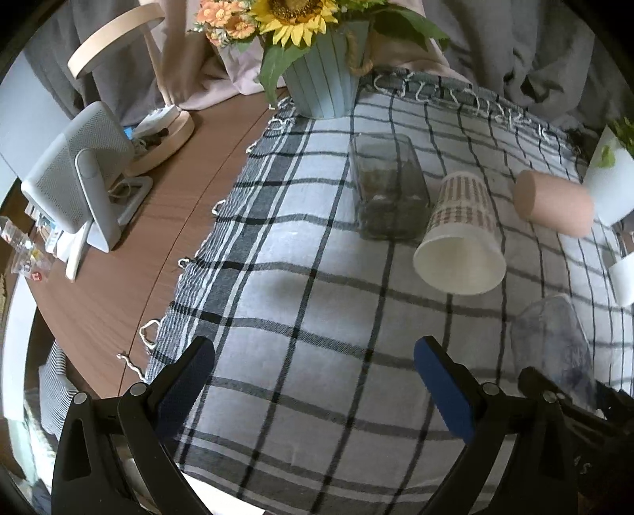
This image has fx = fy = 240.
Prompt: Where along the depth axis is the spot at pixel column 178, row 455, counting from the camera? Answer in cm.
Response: Estimated at 15 cm.

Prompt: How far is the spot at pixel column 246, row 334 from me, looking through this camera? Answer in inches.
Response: 8 in, roughly.

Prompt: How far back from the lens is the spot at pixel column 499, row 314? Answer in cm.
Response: Maybe 17 cm.

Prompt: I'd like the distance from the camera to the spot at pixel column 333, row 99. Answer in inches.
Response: Its depth is about 11 in.

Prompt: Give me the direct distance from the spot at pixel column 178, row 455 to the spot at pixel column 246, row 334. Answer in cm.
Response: About 14 cm apart.

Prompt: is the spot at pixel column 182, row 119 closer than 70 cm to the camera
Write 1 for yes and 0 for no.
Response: 1

